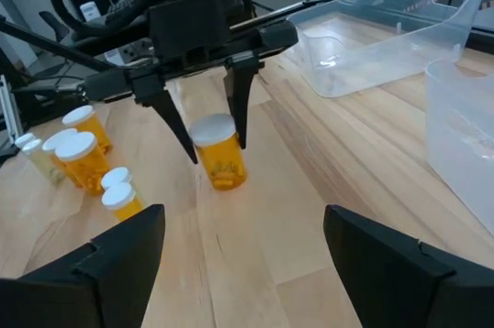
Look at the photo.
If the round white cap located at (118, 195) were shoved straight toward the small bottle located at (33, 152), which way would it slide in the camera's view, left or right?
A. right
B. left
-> B.
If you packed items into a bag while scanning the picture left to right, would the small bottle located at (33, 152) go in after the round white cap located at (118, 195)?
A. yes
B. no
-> B.
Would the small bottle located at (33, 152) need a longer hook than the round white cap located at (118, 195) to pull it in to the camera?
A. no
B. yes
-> B.
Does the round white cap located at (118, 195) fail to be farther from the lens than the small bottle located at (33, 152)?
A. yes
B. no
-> A.
